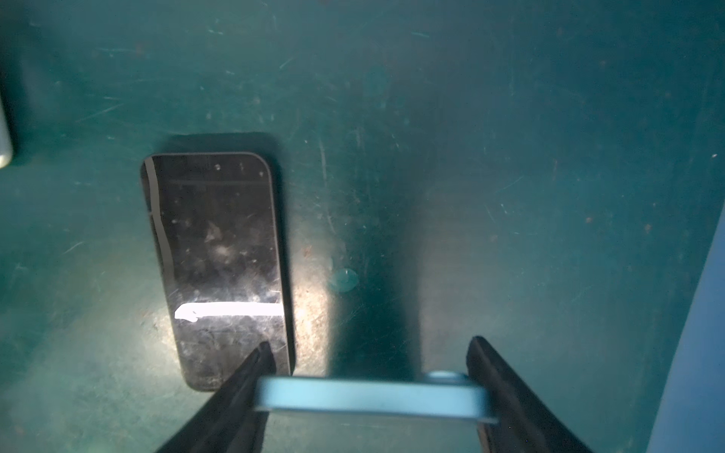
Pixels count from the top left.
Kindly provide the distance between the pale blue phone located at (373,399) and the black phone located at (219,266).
About 12.4 centimetres, straight-line.
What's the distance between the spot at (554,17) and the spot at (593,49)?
About 2.7 centimetres apart.
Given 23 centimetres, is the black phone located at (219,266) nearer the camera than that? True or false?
true
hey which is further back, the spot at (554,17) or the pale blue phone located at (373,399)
I think the spot at (554,17).
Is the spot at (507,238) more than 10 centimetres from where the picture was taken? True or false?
true
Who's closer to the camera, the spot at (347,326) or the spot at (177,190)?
The spot at (177,190) is closer to the camera.
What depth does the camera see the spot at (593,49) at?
Its depth is about 13.0 centimetres.
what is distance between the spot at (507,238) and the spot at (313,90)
Straight line: 14.1 centimetres.
